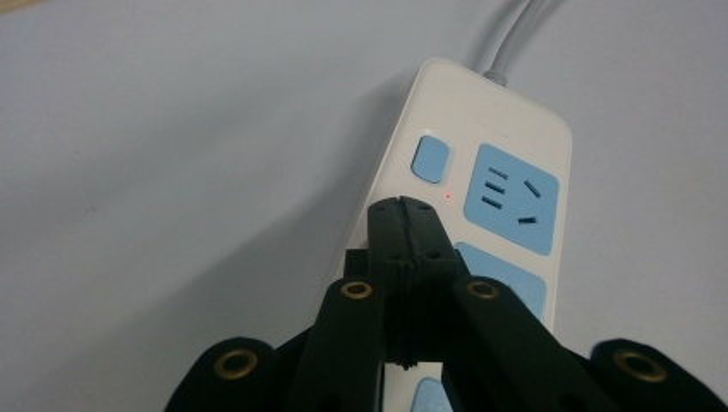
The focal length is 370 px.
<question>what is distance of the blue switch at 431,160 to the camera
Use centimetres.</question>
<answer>About 12.9 cm.</answer>
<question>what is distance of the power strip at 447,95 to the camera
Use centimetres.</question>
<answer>About 14.3 cm.</answer>
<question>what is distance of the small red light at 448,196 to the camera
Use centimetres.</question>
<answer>About 12.5 cm.</answer>
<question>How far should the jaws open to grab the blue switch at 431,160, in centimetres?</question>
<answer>Close to 1.2 cm.</answer>
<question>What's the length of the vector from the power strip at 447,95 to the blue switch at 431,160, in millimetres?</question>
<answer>Around 31 mm, point to point.</answer>
